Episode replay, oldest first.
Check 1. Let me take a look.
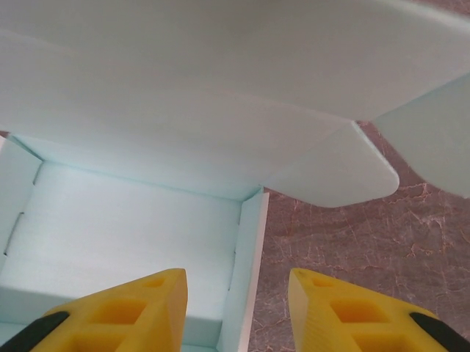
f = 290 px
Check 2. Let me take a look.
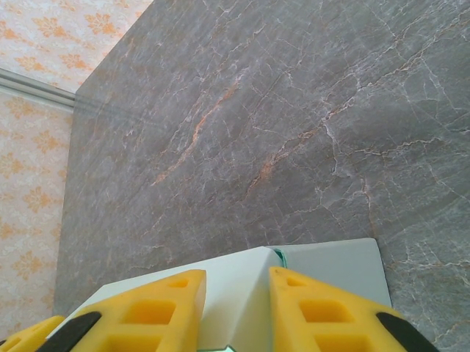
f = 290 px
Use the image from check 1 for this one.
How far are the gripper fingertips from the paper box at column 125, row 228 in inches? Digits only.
4.9
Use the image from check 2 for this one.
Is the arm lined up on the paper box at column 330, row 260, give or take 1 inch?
No.
